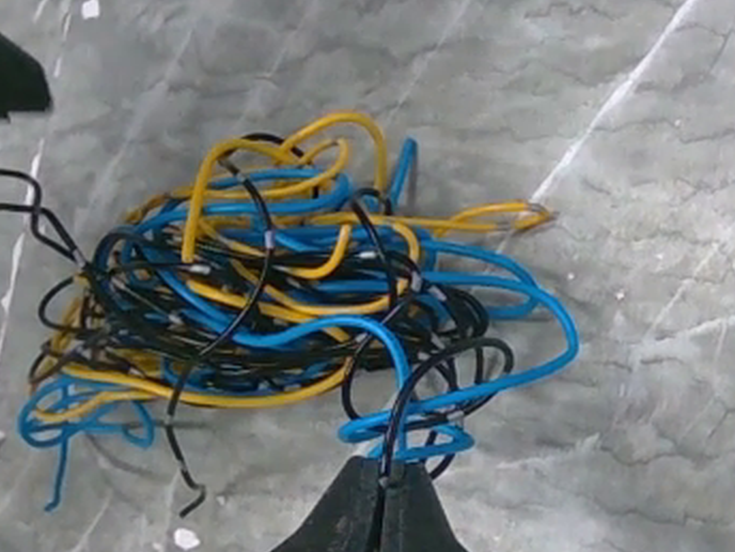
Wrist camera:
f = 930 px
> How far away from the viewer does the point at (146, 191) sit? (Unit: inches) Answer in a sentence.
The estimated depth of the point at (146, 191) from the camera is 9.6 in.
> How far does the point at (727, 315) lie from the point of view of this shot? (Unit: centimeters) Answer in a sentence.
The z-distance from the camera to the point at (727, 315) is 16.2 cm.
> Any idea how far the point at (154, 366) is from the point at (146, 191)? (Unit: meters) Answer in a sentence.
The distance from the point at (154, 366) to the point at (146, 191) is 0.065 m.
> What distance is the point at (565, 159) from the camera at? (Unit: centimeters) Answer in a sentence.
The camera sees the point at (565, 159) at a depth of 18.1 cm.
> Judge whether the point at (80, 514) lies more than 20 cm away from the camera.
Yep.
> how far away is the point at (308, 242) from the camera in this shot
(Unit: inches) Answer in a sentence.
The distance between the lens and the point at (308, 242) is 6.9 in.
